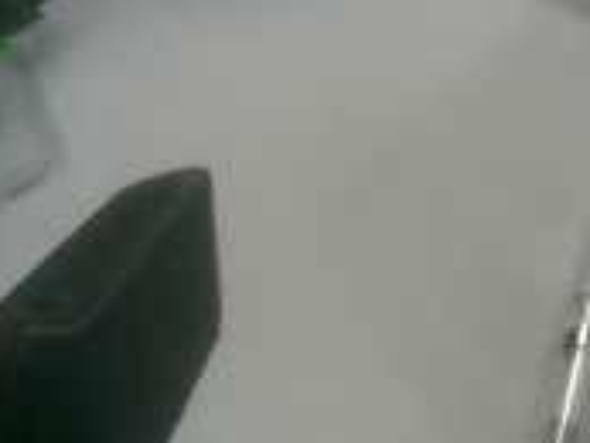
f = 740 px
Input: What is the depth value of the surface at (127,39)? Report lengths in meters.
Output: 0.323 metres.
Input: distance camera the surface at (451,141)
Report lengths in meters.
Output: 0.228 metres.
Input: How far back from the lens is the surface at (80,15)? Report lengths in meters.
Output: 0.347 metres.
